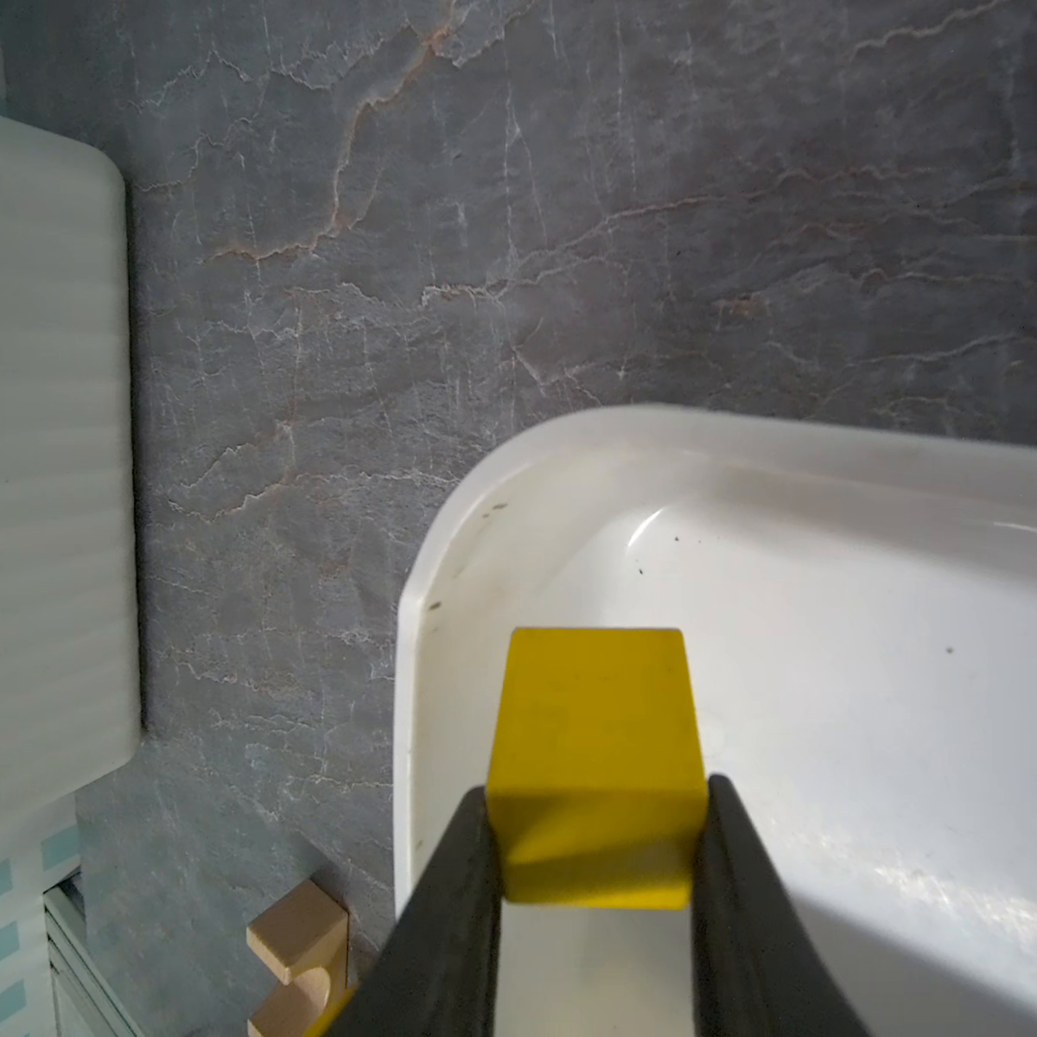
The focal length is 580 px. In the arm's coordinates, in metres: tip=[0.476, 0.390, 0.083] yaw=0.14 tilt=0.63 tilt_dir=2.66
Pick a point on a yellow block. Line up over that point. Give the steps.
Yellow block: at (593, 717)
Where the gripper would land: (589, 833)
Offset right in the image ≈ 0.002 m
Offset up in the image ≈ 0.020 m
Image right, in the arm's axes = (cos(yaw), sin(yaw)) = (cos(0.14), sin(0.14)) = (0.990, 0.140)
Image up, in the arm's axes = (-sin(yaw), cos(yaw)) = (-0.140, 0.990)
Move = offset right × image right + offset up × image up = 0.002 × (0.990, 0.140) + 0.020 × (-0.140, 0.990) = (-0.001, 0.020) m
New position = tip + move = (0.476, 0.390) + (-0.001, 0.020) = (0.475, 0.410) m
Length of the move = √((-0.001)² + 0.020²) = 0.02002 m
Already lined up (within 0.02 m)? 0.02002 ≥ 0.02, so no
